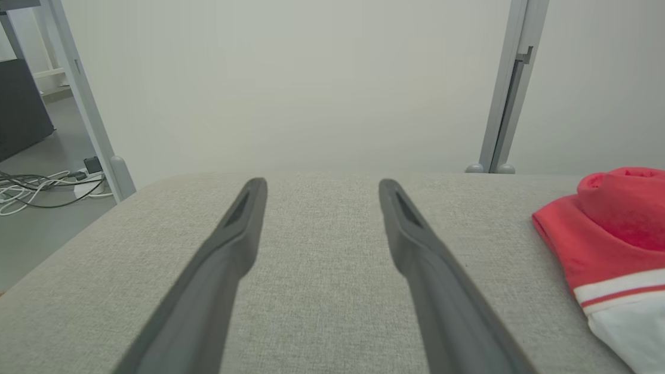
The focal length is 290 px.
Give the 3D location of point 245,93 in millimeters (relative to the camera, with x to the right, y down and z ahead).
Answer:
(-203, -217, 665)

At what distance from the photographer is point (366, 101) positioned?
25.13 inches

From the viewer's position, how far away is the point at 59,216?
99.1cm

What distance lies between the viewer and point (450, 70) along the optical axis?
0.58 m

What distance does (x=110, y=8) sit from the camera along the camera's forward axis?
1.957ft

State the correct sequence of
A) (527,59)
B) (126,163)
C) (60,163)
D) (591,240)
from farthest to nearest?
1. (60,163)
2. (126,163)
3. (527,59)
4. (591,240)

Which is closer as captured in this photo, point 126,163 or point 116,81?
point 116,81

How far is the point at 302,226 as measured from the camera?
0.31m

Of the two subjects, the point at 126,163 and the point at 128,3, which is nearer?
the point at 128,3

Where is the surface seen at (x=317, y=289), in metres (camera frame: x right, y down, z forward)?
(-0.012, 0.082, 0.238)

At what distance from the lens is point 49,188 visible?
1.14 meters

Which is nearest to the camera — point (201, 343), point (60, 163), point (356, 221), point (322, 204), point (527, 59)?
point (201, 343)

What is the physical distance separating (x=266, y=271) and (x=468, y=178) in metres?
0.29

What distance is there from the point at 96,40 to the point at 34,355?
72.0 cm

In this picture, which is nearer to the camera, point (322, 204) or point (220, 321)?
point (220, 321)

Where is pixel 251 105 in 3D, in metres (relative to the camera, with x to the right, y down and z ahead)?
(-0.192, -0.192, 0.678)

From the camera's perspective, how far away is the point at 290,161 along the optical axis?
0.74 meters

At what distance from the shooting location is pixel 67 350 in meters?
0.21

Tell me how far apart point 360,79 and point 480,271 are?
0.48 meters

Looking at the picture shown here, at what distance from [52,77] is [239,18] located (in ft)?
9.60

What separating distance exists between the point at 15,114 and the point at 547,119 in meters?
2.26

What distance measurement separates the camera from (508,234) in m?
0.28

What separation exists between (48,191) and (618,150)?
72.24 inches
